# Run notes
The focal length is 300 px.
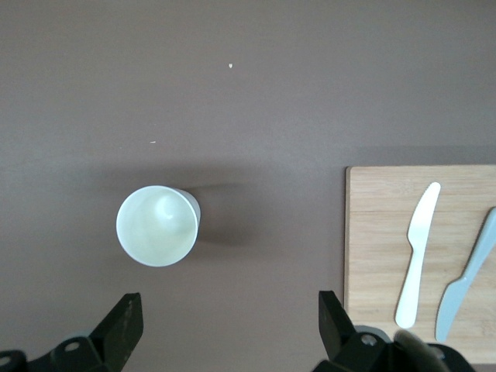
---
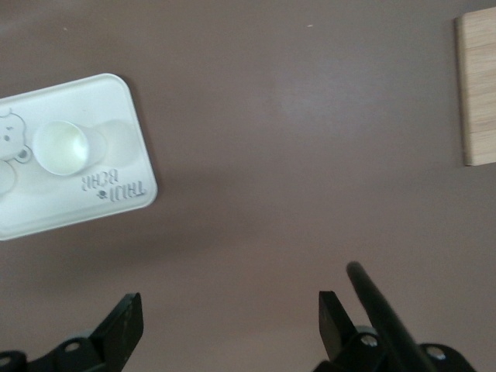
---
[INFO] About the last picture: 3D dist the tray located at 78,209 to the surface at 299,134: 40 centimetres
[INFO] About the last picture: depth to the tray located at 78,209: 51 centimetres
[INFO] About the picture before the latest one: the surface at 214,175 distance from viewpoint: 35 centimetres
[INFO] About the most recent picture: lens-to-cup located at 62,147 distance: 47 centimetres
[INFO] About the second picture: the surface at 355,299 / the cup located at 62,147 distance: 56 centimetres
